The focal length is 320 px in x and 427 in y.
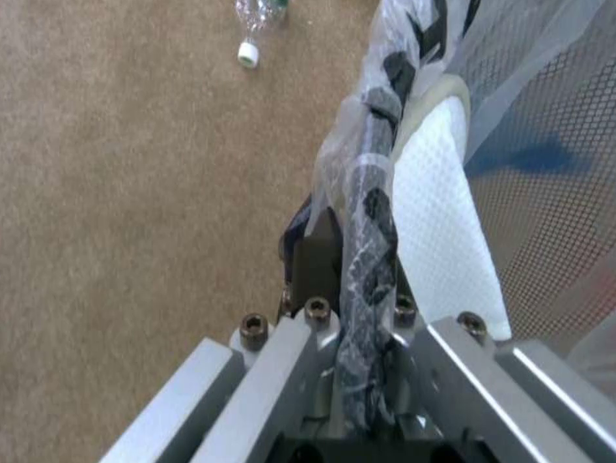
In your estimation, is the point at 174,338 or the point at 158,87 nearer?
the point at 174,338

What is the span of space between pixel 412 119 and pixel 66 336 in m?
0.41

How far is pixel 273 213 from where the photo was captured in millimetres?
461

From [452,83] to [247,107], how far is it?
40.6 cm

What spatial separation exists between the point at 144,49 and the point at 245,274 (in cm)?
31.7

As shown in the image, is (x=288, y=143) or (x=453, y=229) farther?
(x=288, y=143)

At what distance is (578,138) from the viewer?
18.1 cm

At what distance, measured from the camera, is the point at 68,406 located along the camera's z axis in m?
0.34

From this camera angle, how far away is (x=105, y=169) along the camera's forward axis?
16.78 inches

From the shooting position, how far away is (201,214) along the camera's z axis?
43.7cm

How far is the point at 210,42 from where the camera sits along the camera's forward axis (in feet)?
1.73

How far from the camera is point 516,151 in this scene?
0.671 feet

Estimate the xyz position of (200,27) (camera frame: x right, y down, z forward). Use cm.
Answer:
(-17.9, -25.6, 53.2)

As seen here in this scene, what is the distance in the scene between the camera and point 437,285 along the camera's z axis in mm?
163

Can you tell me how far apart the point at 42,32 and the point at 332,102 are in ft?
1.46

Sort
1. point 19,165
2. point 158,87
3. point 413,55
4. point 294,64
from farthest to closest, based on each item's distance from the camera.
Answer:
point 294,64, point 158,87, point 19,165, point 413,55

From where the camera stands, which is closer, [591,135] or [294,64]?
[591,135]

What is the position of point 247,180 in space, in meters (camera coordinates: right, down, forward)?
(-0.089, -0.055, 0.467)

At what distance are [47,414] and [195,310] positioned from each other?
0.545ft

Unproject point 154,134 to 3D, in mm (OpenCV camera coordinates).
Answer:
(-220, -104, 457)

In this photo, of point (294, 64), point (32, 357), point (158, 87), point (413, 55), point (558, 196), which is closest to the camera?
point (413, 55)

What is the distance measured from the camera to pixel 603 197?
0.18 m
